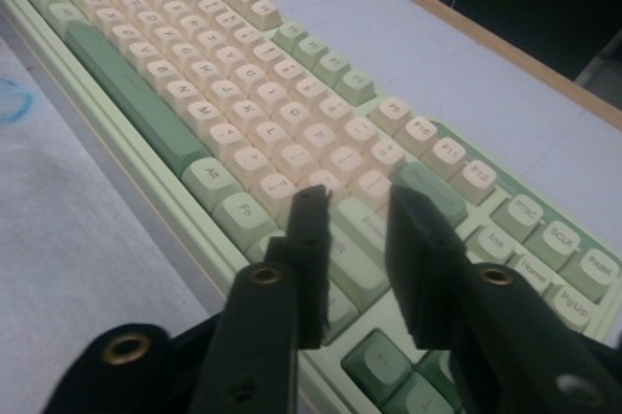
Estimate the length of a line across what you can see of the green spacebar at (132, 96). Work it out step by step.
Real size ≈ 1.7 cm
Endpoints: (120, 108), (146, 85)
Size in pixels = √((146 - 120)² + (108 - 85)²) = 35 px
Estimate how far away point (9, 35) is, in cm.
22.3
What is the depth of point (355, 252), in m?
0.15
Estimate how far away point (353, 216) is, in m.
0.16
